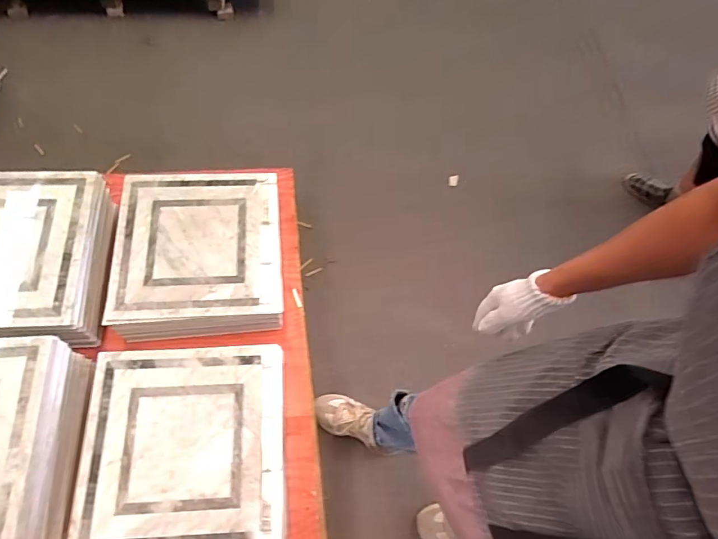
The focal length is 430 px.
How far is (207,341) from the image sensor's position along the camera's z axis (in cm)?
110.8

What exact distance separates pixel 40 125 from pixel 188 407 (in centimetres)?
120.6

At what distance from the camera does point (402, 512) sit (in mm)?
1135

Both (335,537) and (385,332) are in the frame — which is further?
(385,332)

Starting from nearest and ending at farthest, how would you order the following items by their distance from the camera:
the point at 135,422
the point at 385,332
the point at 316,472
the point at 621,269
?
1. the point at 621,269
2. the point at 135,422
3. the point at 316,472
4. the point at 385,332

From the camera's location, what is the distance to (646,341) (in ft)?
1.49

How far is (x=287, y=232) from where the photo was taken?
1244mm

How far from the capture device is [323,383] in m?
1.24

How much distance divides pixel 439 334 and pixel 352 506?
20.72 inches

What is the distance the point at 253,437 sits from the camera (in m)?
0.89

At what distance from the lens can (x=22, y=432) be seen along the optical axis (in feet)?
2.47

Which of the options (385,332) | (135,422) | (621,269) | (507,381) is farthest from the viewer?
(385,332)

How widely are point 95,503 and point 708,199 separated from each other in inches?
40.86

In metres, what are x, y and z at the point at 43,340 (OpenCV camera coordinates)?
(-0.641, 0.143, 0.826)

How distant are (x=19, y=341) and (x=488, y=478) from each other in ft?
2.90

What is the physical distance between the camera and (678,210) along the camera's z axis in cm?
41.9

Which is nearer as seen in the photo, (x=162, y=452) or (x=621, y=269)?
(x=621, y=269)

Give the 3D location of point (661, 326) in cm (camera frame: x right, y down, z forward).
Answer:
(29.5, 5.6, 45.7)

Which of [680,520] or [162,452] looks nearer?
[680,520]

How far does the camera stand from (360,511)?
1126 mm

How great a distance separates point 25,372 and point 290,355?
1.871 feet

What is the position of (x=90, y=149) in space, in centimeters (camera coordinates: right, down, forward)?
(-101.0, -45.1, 154.8)

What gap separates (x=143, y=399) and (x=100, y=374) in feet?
0.38
